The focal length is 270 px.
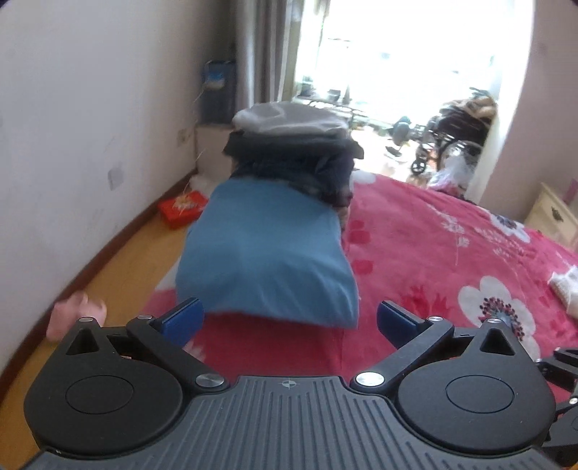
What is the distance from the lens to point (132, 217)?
1011mm

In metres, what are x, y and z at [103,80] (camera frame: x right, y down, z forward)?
(-0.634, -0.527, 0.624)

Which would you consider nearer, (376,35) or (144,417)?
(144,417)

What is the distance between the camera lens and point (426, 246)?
47.1 cm

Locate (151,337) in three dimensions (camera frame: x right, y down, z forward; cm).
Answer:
(-4.7, 3.3, 7.7)

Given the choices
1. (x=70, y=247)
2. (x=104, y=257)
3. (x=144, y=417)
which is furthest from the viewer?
(x=104, y=257)

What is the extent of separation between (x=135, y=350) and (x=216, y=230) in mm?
238

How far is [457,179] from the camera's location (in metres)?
1.68

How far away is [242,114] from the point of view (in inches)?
16.27

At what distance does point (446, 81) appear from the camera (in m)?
2.26

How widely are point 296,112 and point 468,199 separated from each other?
177.1 cm

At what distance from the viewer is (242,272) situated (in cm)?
26.5

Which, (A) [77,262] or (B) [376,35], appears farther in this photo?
(B) [376,35]

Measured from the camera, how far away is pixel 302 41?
1528mm

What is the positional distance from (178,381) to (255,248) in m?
0.23

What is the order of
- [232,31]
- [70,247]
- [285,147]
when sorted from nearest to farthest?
[285,147] < [70,247] < [232,31]

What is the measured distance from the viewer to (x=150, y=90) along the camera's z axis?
0.87 m

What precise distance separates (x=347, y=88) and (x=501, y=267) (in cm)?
179.9

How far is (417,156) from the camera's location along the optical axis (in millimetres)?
2078

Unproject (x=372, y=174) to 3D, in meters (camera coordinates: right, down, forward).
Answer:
(0.207, -0.162, 0.669)

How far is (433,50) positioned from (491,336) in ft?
10.66

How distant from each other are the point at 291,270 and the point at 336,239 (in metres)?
0.10

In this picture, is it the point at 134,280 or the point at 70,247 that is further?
the point at 134,280
